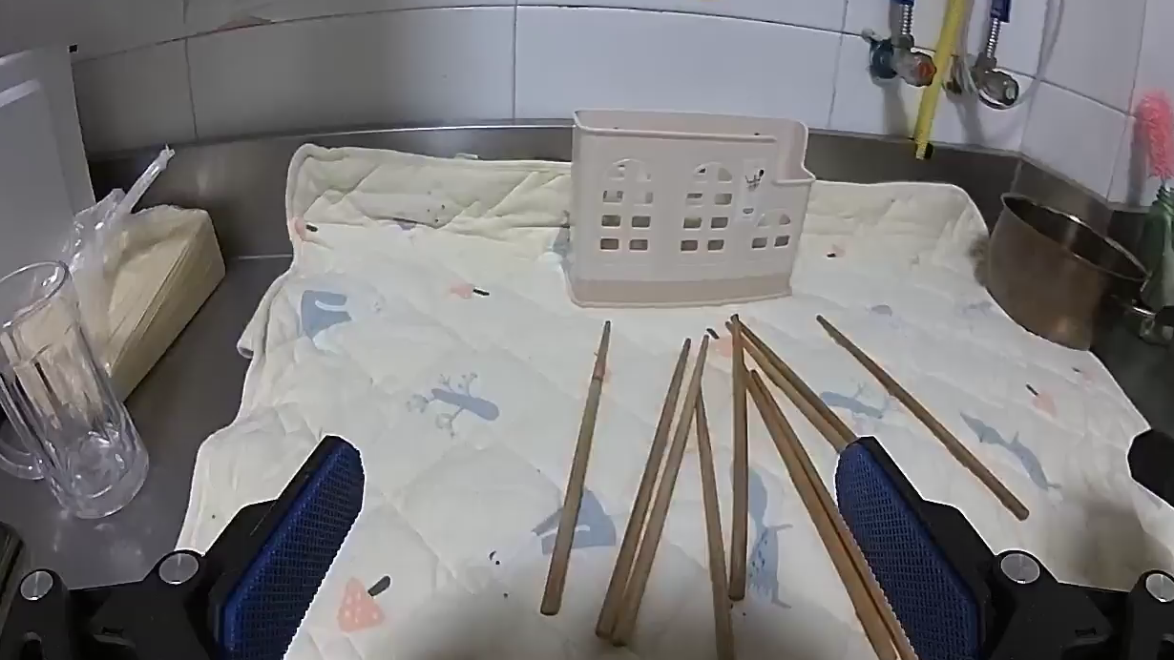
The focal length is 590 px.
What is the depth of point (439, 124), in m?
0.509
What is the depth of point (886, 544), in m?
0.083
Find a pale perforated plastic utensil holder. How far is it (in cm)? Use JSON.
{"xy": [686, 205], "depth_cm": 43.2}
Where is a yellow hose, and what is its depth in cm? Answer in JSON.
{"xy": [956, 7], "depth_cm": 50.1}
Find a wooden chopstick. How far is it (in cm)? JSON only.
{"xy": [925, 416], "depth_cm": 34.9}
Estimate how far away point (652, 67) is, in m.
0.531
